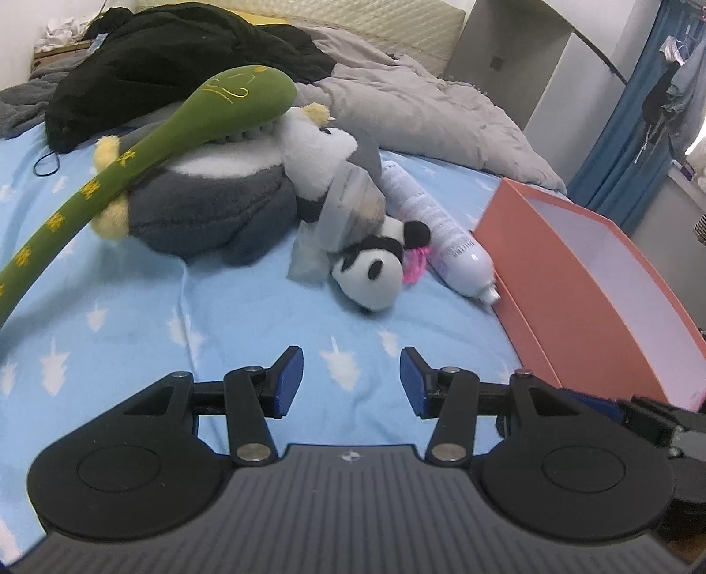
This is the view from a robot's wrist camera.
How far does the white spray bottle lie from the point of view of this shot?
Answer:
35.8 cm.
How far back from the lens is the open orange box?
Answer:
23.8 cm.
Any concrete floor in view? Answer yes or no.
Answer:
No.
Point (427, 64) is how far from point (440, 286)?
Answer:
179.3 cm.
